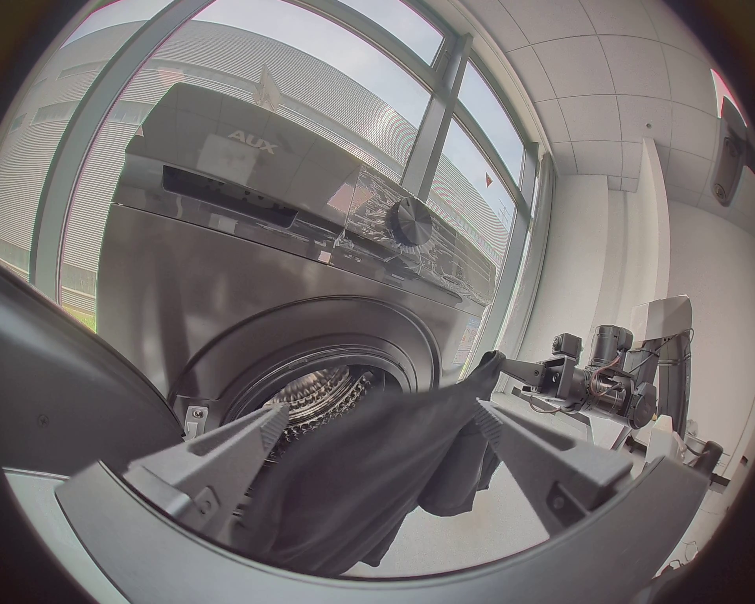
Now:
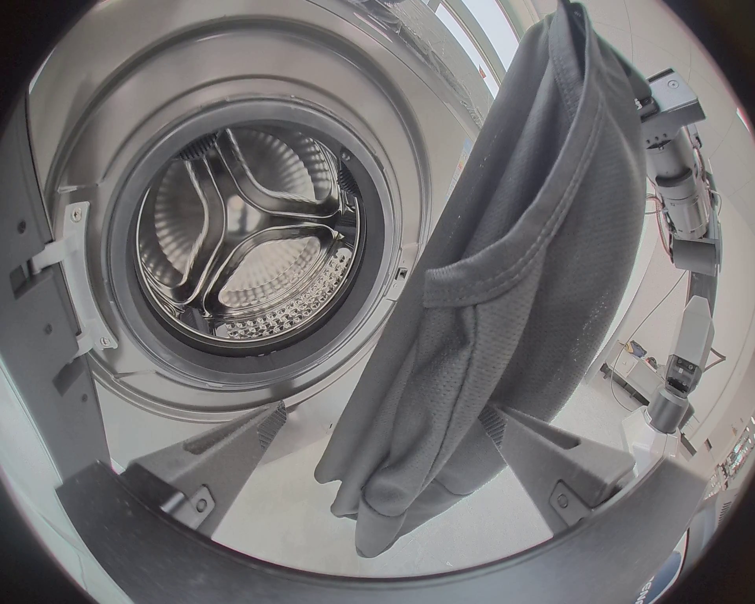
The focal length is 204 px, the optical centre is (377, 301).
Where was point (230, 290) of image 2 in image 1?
[272, 405]
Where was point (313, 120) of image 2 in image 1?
[359, 360]
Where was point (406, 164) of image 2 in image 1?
[421, 359]
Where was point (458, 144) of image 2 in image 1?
[462, 326]
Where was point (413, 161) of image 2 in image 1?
[426, 354]
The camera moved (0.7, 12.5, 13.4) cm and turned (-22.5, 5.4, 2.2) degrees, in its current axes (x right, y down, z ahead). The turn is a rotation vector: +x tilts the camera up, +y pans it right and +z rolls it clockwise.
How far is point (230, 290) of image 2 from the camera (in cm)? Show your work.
Same point in image 1: (272, 405)
Lens distortion: too large to triangulate
Estimated depth: about 42.1 cm
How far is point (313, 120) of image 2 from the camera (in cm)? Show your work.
Same point in image 1: (359, 360)
Lens distortion: too large to triangulate
Estimated depth: about 13.0 cm
